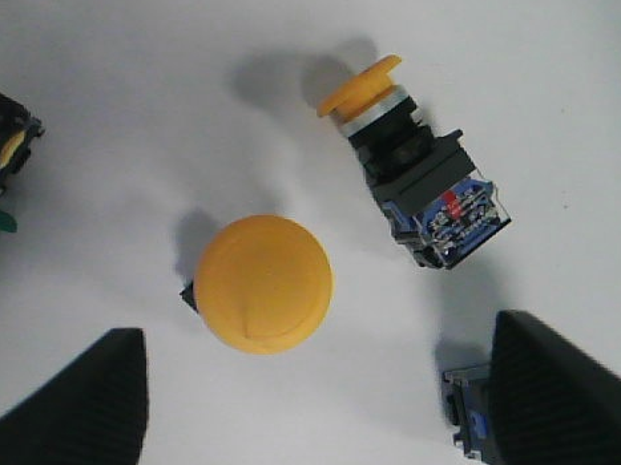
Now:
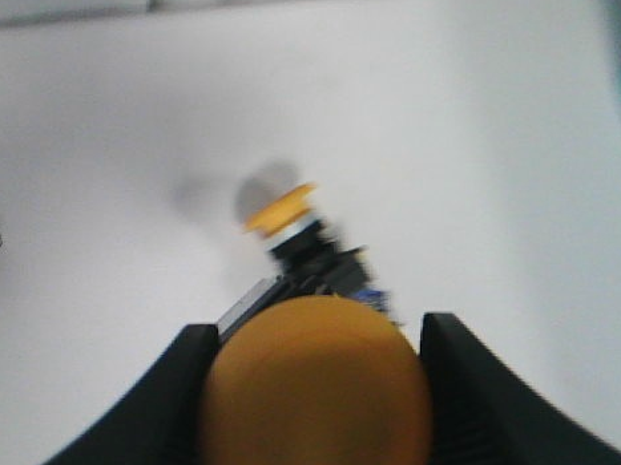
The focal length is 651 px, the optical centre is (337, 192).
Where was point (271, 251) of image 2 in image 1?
[353, 137]
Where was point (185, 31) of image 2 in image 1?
out of view
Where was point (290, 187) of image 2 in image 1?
[371, 62]
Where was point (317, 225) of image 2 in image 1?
[406, 104]
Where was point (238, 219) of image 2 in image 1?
[310, 102]
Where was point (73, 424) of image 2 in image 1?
hidden
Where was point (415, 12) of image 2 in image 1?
out of view
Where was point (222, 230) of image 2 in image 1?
[291, 116]
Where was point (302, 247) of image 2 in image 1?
[388, 132]
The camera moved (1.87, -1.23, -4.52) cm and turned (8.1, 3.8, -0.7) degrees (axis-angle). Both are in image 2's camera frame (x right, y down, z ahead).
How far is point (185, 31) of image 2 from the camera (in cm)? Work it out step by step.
In image 1: out of view, so can't triangulate
Estimated depth ≈ 34.1 cm
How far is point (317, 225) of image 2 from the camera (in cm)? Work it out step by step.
In image 1: (406, 104)
Lens distortion: small
Without the rotation = (406, 104) rotated by (-8.1, -3.8, 0.7) degrees = (363, 197)
Parallax in x = 363 - 317 = 46 px
Pixels from centre = 363 - 337 = 26 px
Depth = (focal length * move right - pixels from centre * move ahead) / parallax = (651 * 1.87 - 26 * (-4.52)) / 46 = (1217.37 - (-117.52)) / 46 = 1334.89 / 46 = 29.0 cm
